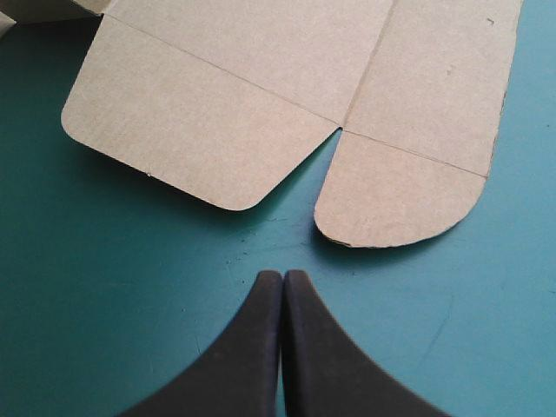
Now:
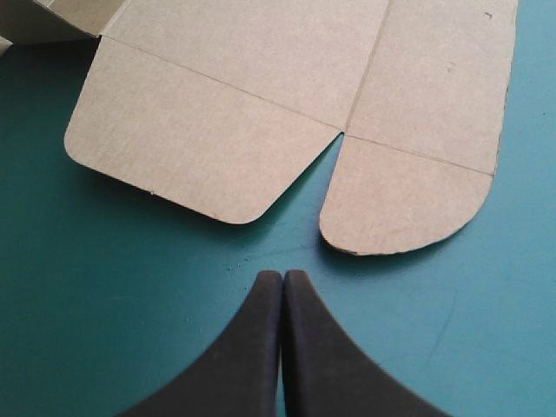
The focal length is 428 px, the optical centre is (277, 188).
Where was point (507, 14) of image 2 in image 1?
[507, 20]
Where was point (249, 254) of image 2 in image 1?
[246, 244]
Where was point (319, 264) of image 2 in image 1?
[314, 256]
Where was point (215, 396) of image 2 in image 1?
on the gripper
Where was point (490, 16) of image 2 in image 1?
[492, 22]
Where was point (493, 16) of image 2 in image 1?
[495, 23]
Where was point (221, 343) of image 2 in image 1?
on the gripper
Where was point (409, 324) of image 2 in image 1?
[400, 318]
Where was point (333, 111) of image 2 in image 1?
[333, 107]
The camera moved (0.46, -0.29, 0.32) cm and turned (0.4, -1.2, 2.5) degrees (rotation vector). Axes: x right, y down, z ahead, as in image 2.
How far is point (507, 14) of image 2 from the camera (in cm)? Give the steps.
Same point in image 1: (507, 20)
Lens distortion: small
Without the rotation = (507, 20) rotated by (-0.4, 1.2, -2.5) degrees = (510, 11)
Parallax in x = 510 − 507 = 3 px, too small to triangulate
Depth ≈ 35.2 cm
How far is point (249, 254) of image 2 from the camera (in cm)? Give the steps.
Same point in image 1: (246, 244)
Lens distortion: small
Without the rotation = (246, 244) rotated by (-0.4, 1.2, -2.5) degrees = (258, 248)
Parallax in x = 258 − 249 = 9 px, too small to triangulate
Depth ≈ 25.3 cm
